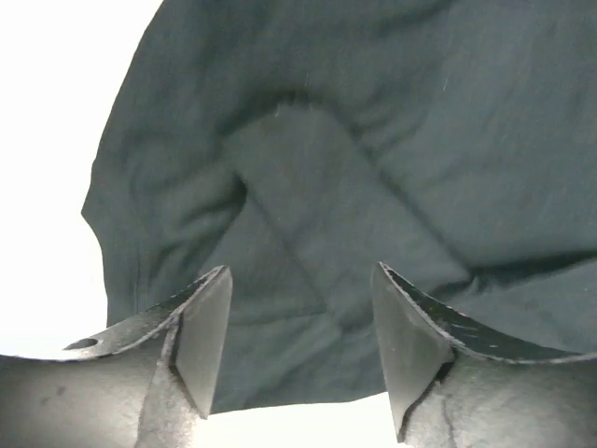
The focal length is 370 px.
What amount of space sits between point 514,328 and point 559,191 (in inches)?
5.60

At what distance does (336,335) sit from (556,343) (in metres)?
0.246

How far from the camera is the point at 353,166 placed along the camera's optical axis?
0.230 meters

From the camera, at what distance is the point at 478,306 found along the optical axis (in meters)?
0.319

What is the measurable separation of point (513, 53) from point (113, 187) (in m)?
0.247

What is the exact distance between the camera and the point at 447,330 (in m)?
0.080

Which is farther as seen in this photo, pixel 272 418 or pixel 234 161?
pixel 272 418

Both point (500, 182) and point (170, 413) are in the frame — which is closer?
point (170, 413)

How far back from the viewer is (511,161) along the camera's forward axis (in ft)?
0.829

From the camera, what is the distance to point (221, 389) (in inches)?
11.97

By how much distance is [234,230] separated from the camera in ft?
0.769

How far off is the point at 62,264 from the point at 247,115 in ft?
0.478

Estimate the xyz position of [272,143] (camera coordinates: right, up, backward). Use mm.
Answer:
(-18, 48, -212)

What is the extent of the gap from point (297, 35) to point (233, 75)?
38 millimetres

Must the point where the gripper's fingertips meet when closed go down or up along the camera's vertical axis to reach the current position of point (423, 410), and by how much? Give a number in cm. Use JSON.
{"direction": "down", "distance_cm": 2.3}

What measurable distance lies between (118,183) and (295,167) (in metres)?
0.102

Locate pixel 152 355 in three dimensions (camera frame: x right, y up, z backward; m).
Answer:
(-0.029, -0.025, -0.070)

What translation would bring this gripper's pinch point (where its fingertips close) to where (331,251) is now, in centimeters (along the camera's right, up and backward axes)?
(2.1, 0.0, -10.9)

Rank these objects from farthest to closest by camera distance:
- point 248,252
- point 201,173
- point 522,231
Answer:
point 522,231
point 248,252
point 201,173

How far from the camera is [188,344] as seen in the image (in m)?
0.090

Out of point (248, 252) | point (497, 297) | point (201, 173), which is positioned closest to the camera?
point (201, 173)

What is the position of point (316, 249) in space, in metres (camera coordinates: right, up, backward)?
(0.009, -0.017, -0.255)

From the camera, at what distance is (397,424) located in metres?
0.104

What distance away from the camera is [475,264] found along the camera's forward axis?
0.960 ft

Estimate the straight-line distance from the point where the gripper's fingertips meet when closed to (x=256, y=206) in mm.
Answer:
90

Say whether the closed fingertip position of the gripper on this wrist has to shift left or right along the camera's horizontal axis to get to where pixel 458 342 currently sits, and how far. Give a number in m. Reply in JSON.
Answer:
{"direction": "right", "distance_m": 0.032}
